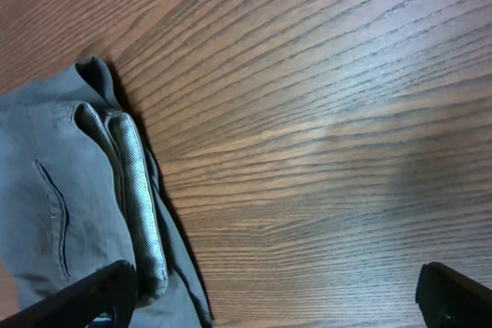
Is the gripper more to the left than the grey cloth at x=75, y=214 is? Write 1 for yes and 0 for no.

0

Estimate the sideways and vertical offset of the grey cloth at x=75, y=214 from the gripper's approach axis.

Left 20.3 cm and down 9.8 cm

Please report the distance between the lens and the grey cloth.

Roughly 30.1 cm

